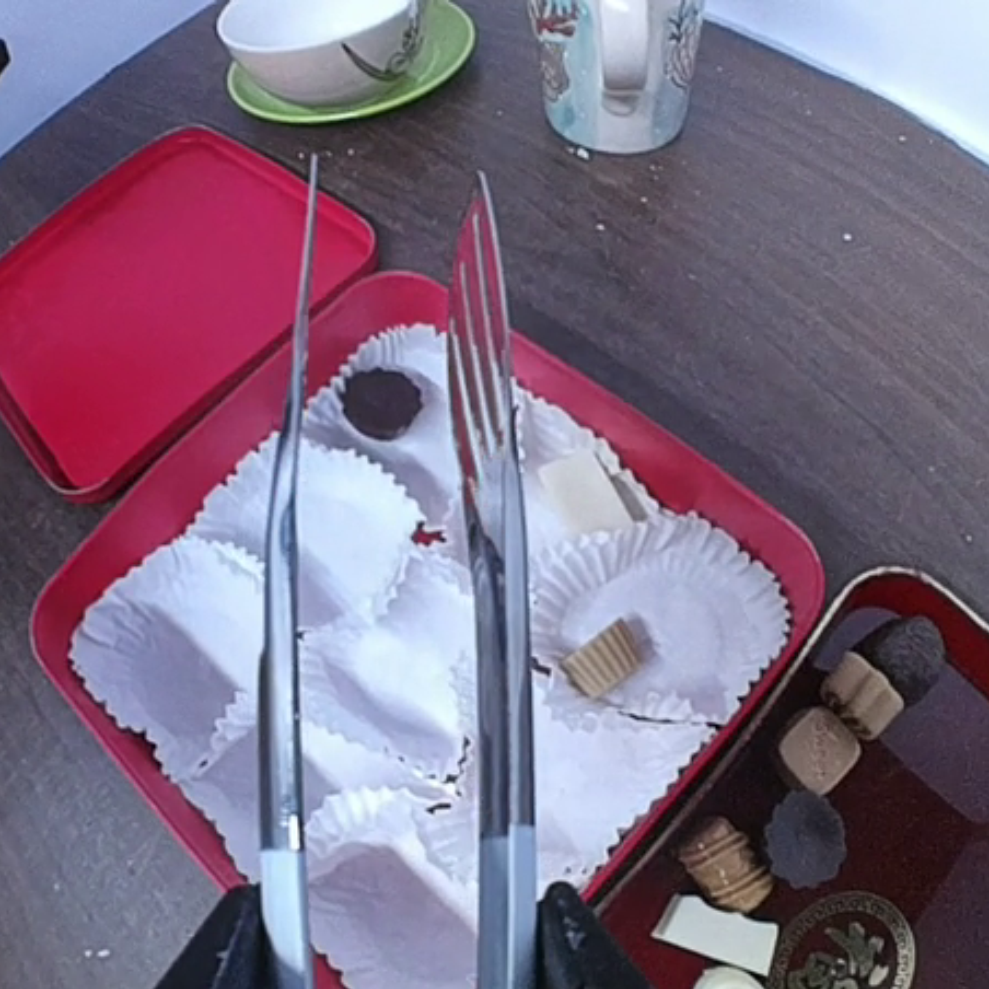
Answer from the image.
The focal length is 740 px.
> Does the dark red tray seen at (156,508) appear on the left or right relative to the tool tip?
To center on the dark red tray seen at (156,508), the arm must translate left.
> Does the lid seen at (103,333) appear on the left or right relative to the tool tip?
To center on the lid seen at (103,333), the arm must translate left.
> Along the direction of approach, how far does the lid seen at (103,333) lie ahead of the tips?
The gripper's remaining advance to be level with the lid seen at (103,333) is 28.8 centimetres.
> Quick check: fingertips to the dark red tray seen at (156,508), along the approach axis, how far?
The along-axis distance from the fingertips to the dark red tray seen at (156,508) works out to 16.2 centimetres.
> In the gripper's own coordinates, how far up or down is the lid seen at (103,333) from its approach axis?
The up/down offset of the lid seen at (103,333) from the tool axis, in the gripper's own frame, is 3.4 centimetres up.
